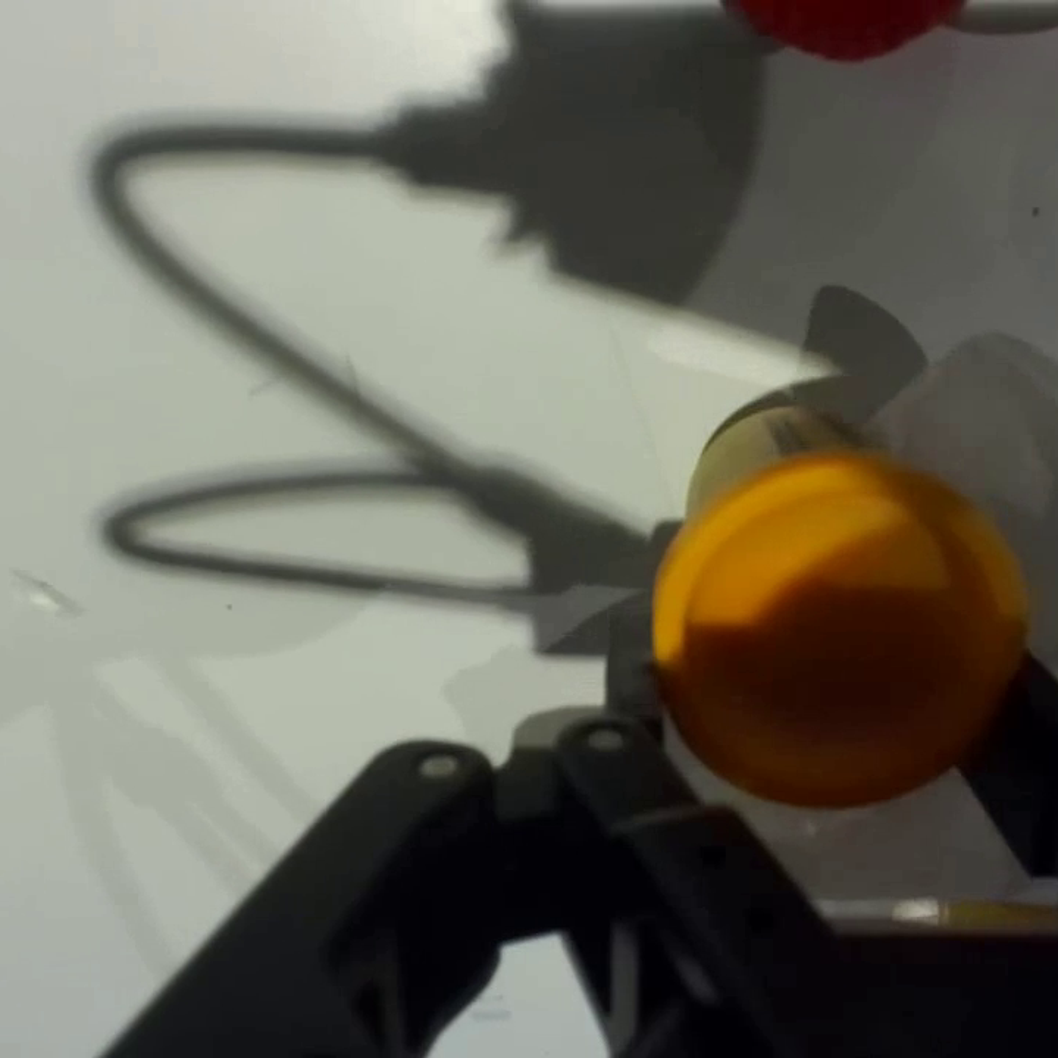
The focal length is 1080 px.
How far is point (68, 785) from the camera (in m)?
0.25
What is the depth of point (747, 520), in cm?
14.5
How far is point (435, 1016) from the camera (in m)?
0.11
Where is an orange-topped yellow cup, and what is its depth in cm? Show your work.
Location: (839, 589)
Opposite edges: (671, 550), (995, 712)
Size in the image = √((995 − 671)² + (712 − 550)²) = 362 px
True size ≈ 5.0 cm
Distance from the camera = focal length × true size / size in the image = 1080 × 5.0 / 362 = 14.9 cm
